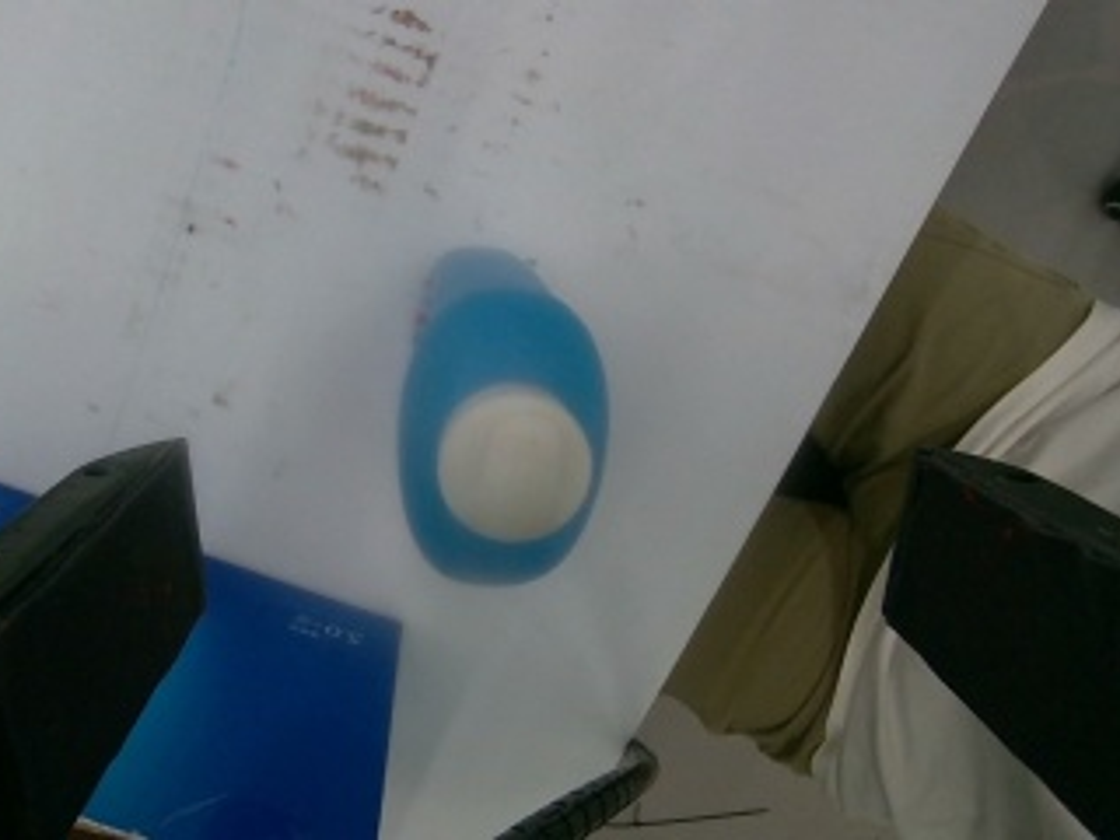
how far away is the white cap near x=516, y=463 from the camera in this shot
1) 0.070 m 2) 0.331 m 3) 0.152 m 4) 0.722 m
3) 0.152 m
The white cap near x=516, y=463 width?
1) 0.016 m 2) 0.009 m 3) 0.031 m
3) 0.031 m
